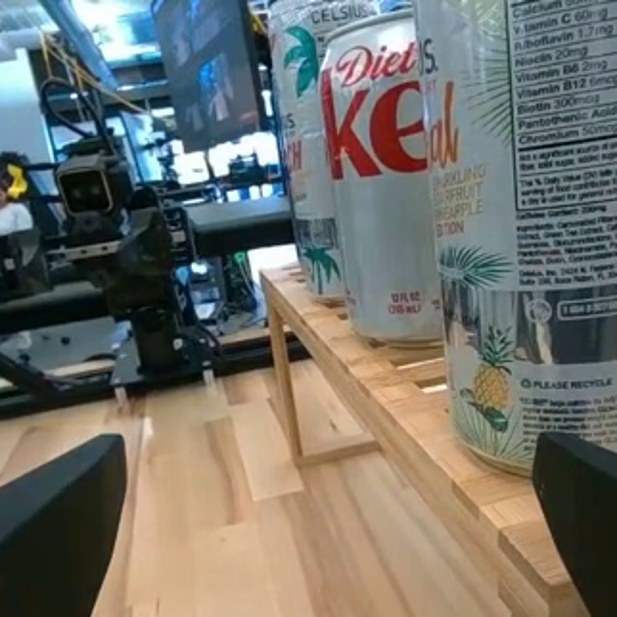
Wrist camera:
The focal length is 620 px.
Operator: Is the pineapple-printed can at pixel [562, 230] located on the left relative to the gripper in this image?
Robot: no
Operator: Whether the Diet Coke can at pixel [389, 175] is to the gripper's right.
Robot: yes
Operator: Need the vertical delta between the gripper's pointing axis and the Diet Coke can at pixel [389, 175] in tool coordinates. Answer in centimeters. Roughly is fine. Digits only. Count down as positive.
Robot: -4
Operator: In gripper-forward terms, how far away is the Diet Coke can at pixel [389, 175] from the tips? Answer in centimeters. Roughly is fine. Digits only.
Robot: 14
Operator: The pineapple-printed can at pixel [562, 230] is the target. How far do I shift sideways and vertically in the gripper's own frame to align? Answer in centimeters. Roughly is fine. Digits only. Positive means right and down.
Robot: [5, -3]
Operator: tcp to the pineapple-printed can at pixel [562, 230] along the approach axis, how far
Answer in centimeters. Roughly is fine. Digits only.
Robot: 3
